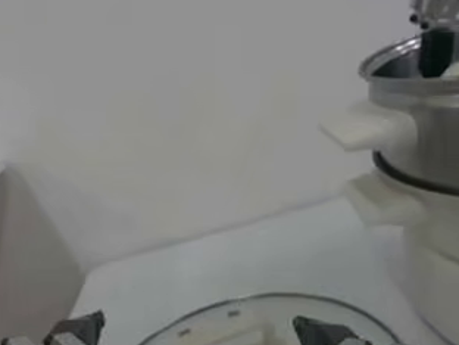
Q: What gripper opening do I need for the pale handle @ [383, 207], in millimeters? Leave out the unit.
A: 34
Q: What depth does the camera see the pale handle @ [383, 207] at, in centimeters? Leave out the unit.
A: 35.6
